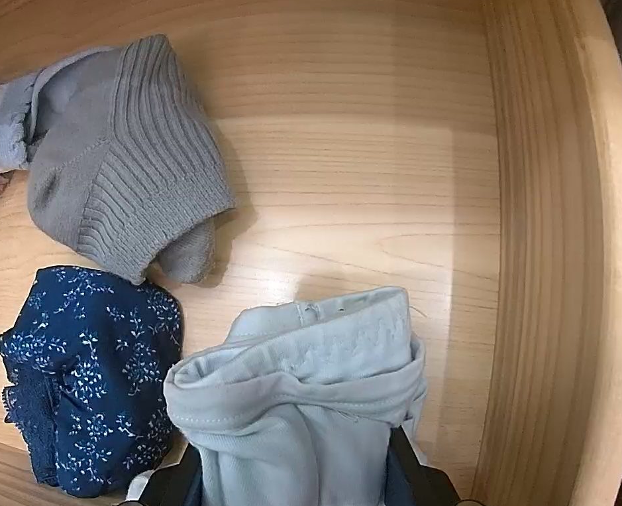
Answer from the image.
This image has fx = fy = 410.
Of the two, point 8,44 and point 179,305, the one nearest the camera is point 179,305.
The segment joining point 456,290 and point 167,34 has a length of 184 mm.
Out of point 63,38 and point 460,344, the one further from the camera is point 63,38.
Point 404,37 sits 175 mm from the camera.
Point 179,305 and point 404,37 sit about 162 mm from each other.
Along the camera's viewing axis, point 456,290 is 161 mm out.
